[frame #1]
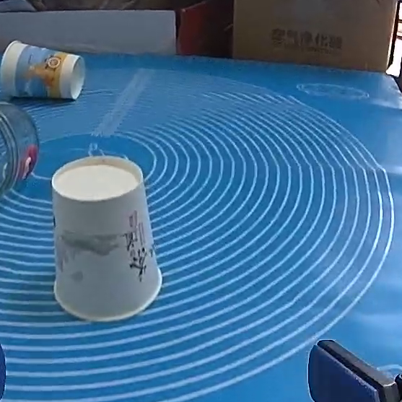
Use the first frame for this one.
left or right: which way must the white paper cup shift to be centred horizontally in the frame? right
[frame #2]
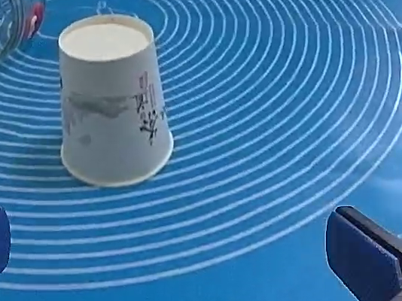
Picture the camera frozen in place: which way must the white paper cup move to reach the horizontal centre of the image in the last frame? right
